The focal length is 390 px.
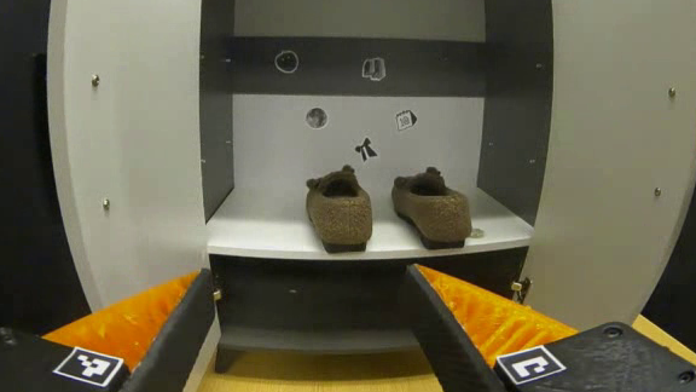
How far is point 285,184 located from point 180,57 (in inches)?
17.37

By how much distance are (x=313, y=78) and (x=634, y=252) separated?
0.608 metres

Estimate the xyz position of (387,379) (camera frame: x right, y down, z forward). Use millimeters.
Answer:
(74, 382, 627)

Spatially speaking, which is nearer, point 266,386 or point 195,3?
point 195,3

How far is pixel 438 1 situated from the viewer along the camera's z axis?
642mm

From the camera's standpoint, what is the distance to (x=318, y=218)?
1.698 feet

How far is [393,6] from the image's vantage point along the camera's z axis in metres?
0.639

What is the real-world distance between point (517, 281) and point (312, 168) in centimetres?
44.5

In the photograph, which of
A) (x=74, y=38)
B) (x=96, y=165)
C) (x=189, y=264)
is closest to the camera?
(x=74, y=38)

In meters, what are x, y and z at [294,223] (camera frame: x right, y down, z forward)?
(-0.082, 0.049, 0.595)

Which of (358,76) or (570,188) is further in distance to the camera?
(358,76)

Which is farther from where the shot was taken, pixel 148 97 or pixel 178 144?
pixel 178 144

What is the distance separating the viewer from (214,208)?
0.598m

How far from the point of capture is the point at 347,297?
714 mm

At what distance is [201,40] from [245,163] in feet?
1.093

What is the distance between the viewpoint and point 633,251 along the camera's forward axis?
12.20 inches

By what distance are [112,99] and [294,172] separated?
1.746ft

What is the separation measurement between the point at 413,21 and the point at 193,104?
18.64 inches

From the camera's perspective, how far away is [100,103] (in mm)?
207

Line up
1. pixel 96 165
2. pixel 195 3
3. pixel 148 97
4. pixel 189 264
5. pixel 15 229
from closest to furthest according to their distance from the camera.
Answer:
pixel 96 165 < pixel 148 97 < pixel 195 3 < pixel 189 264 < pixel 15 229

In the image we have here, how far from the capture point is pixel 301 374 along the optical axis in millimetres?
634

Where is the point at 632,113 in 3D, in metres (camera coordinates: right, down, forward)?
(0.286, -0.071, 0.302)

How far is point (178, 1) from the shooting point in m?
0.305
